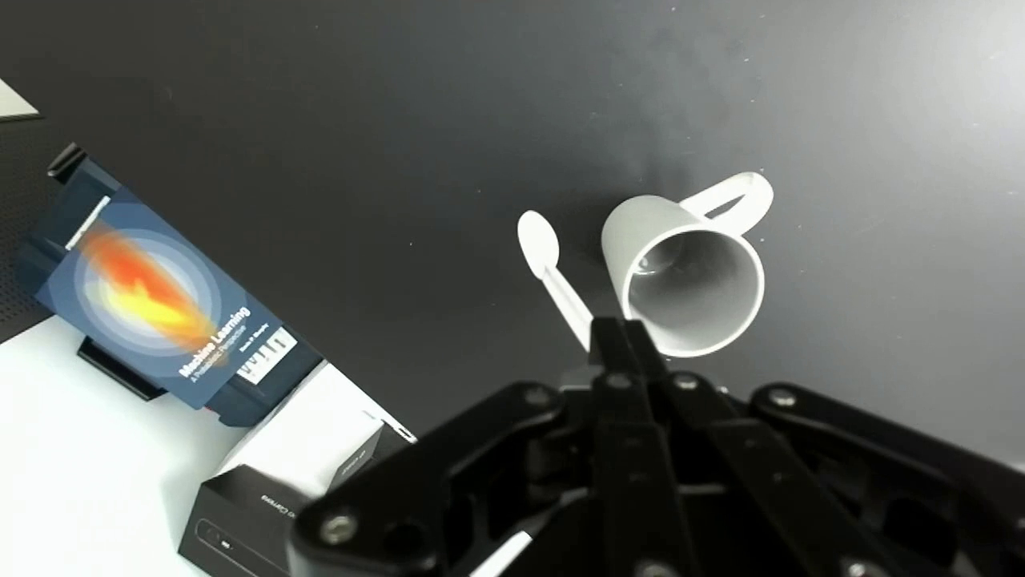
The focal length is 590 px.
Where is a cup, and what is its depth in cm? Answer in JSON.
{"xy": [681, 259], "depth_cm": 46.2}
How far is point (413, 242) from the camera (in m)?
0.468
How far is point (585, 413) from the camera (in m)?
0.124
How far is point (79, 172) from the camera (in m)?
0.703
